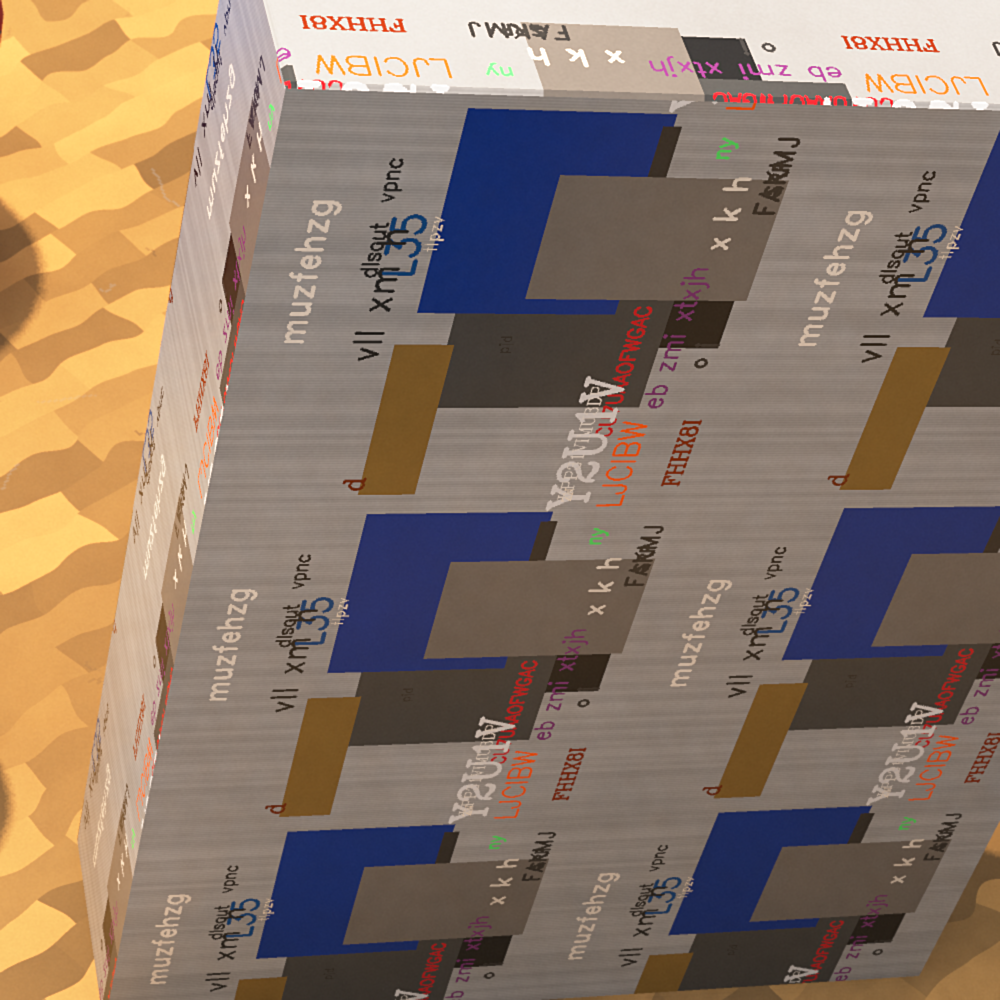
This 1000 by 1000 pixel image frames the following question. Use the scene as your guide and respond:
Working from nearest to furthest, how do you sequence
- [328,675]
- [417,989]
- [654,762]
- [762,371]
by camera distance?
[762,371] → [328,675] → [654,762] → [417,989]

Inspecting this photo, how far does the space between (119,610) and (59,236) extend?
23.4 cm

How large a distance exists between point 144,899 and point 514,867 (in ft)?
0.27

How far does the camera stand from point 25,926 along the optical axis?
0.67m

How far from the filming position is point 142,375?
80.3cm

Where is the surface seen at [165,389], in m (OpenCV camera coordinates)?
(-0.065, -0.022, 0.574)

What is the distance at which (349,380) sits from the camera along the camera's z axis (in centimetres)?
52.1

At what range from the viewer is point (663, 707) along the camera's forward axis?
0.61 metres

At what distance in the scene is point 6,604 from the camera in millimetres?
735

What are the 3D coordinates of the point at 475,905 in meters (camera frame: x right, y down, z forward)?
(-0.005, 0.090, 0.649)

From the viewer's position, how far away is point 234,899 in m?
0.63

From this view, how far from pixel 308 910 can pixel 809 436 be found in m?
0.16

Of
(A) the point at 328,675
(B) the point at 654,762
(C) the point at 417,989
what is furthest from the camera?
(C) the point at 417,989

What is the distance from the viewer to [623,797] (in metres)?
0.63

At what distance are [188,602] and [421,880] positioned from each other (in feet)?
0.37

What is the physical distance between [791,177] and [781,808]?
7.34 inches

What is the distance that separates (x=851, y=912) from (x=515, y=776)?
0.11 metres

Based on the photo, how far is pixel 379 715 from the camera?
59.3 cm

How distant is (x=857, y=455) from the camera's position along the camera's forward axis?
0.57m

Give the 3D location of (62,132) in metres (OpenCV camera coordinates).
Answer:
(-0.129, -0.109, 0.868)

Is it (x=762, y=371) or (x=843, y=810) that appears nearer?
(x=762, y=371)

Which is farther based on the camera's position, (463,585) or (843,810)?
(843,810)
